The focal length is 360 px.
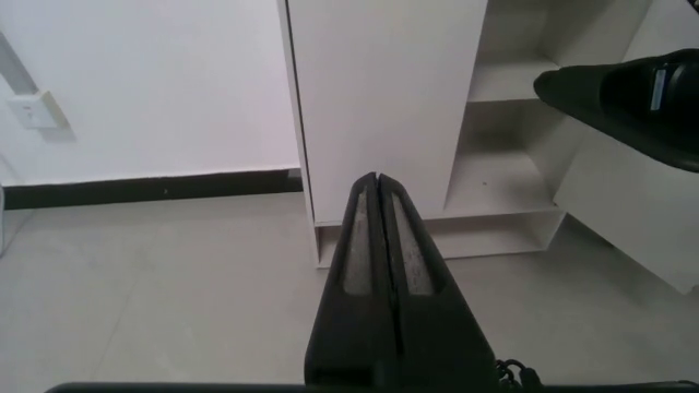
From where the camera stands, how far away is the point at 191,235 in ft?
2.283

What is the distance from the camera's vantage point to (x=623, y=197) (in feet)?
1.556

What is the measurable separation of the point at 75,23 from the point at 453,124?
1.964 ft

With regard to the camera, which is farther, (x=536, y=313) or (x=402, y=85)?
(x=536, y=313)

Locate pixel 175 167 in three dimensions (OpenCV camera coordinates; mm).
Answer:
(-346, -67, 725)

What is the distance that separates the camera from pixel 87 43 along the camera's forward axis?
57.6 centimetres

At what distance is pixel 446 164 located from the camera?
0.503m

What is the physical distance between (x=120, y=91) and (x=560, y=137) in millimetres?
741

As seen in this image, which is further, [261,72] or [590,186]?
[261,72]

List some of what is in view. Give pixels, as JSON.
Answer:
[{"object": "black slipper", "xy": [628, 93]}]

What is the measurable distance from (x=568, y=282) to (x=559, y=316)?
0.248 ft

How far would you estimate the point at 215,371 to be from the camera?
1.687 feet

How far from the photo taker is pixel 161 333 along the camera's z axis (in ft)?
1.833

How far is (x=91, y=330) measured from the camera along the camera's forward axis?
0.566 meters

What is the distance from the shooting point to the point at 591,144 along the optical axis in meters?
0.487

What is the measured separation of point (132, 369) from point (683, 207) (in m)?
0.756

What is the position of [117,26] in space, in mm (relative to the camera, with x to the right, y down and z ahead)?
(-362, -277, 565)

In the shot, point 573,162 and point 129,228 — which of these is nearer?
point 573,162
